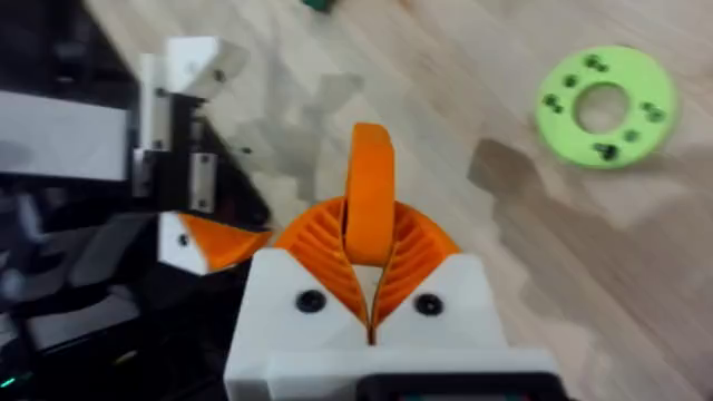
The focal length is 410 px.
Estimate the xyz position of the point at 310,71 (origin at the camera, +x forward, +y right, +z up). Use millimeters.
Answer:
(467, -58, 141)

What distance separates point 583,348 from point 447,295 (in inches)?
10.30

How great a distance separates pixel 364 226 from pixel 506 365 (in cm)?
7.9

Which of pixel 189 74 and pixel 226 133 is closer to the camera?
pixel 189 74

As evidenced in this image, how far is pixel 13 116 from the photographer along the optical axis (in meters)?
0.28

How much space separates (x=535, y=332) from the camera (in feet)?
1.17

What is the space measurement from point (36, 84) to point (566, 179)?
101.5 centimetres

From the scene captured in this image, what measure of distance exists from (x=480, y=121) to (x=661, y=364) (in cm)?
23.7

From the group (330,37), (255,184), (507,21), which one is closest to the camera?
(507,21)

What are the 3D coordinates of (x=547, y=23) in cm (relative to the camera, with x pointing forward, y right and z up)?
(33.5, 15.3, 14.1)

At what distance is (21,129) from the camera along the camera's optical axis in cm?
28.1

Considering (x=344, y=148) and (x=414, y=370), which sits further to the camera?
(x=344, y=148)

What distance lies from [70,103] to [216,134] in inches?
10.51

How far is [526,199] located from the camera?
354 mm

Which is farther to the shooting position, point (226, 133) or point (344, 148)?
point (226, 133)

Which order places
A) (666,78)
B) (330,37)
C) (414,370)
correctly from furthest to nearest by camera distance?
(330,37), (666,78), (414,370)

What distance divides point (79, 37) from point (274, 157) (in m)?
0.52

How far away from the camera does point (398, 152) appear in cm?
41.6

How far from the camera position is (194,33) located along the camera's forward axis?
0.57 meters

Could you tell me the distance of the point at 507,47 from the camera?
13.89 inches

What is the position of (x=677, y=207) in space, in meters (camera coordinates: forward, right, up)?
(0.298, 0.232, -0.010)

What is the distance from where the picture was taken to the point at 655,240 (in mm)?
306

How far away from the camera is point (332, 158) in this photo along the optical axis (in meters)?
0.46
